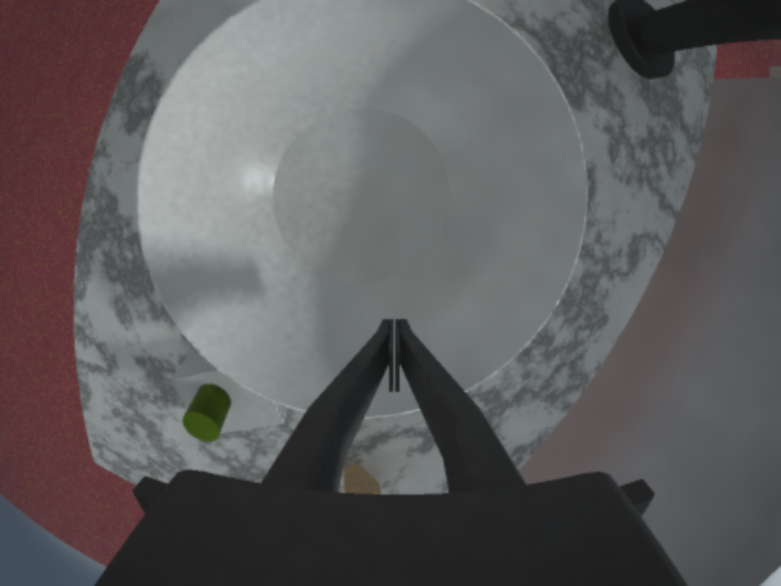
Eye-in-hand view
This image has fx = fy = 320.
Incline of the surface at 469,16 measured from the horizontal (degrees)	84 deg
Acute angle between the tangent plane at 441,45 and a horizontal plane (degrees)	62 deg
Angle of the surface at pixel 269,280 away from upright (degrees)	45 deg
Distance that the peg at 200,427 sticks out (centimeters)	3 cm
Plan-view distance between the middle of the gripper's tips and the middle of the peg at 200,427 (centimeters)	15 cm
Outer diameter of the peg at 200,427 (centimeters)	3 cm
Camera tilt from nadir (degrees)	22 deg
